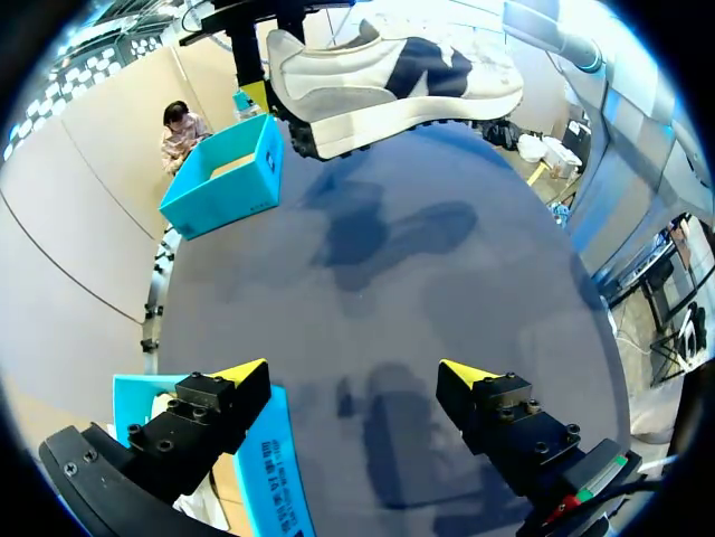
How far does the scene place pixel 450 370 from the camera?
0.286 feet

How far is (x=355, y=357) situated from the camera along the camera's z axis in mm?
336

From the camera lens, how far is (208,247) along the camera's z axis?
511 millimetres

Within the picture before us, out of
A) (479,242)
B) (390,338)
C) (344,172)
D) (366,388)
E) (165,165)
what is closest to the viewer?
(366,388)

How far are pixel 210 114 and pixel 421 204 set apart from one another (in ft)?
10.130

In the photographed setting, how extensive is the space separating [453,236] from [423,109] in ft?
0.976

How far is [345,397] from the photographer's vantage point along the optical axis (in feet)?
1.009

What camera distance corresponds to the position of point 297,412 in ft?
0.995

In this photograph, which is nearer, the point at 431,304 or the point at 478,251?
the point at 431,304

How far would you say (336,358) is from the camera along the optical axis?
34.0 cm

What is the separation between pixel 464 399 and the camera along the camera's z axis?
73 millimetres

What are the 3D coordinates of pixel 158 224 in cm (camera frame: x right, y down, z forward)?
(-192.5, -48.7, 167.3)

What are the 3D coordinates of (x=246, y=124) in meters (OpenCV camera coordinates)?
(-0.369, -0.506, 0.622)

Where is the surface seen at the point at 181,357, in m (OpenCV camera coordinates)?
(-0.360, 0.172, 0.370)

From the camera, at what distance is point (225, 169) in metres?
0.703

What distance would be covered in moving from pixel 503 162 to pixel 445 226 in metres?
0.340

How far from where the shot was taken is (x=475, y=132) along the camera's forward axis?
61.4 centimetres

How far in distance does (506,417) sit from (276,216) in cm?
55.0

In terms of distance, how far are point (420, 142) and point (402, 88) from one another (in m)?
0.542

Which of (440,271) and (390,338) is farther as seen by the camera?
(440,271)

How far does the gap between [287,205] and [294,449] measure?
0.502m

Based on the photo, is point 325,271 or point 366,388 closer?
point 366,388

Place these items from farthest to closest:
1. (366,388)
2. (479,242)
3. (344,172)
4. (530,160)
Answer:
(530,160) > (344,172) > (479,242) > (366,388)
